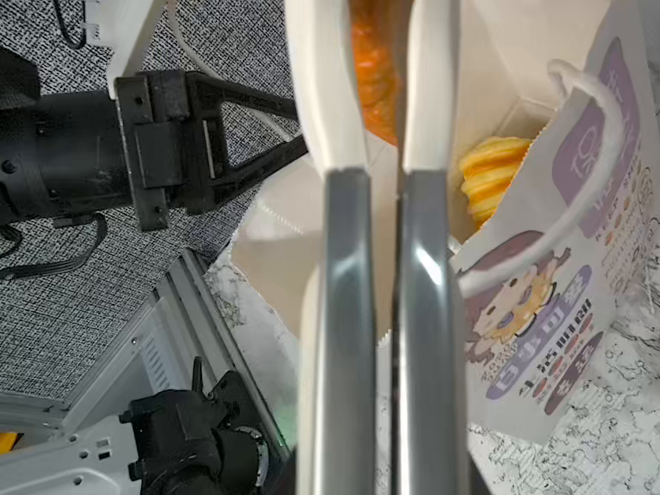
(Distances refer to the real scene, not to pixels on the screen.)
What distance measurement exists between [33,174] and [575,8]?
27.0cm

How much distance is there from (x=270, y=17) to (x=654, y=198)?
0.500m

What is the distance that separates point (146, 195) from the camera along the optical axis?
232mm

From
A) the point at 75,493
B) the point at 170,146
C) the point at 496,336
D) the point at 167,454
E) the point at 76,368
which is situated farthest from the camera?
the point at 76,368

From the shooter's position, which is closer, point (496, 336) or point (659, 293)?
point (496, 336)

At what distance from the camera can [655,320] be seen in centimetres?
37.8

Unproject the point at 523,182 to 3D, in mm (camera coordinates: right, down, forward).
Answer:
(80, -26, 197)

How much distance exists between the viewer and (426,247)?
0.073m

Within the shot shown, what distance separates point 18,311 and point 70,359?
0.366 ft

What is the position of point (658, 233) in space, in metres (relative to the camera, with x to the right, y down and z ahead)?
(0.276, -0.012, 0.391)

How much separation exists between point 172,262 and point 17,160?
0.547 meters

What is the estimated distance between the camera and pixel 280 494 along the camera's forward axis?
77 mm

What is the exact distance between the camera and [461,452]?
6.8cm

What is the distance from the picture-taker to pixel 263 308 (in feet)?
2.082

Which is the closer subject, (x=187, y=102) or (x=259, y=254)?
(x=187, y=102)

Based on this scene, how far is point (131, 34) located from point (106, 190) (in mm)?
69

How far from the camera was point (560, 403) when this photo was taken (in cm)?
38.3

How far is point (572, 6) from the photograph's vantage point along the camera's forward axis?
0.769 feet

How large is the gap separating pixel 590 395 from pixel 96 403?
65.5 cm

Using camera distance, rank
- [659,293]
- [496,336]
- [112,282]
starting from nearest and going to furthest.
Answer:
[496,336] < [659,293] < [112,282]

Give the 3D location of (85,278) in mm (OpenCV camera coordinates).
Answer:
(-320, 33, 712)

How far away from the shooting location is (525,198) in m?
0.202

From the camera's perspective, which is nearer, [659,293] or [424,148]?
[424,148]
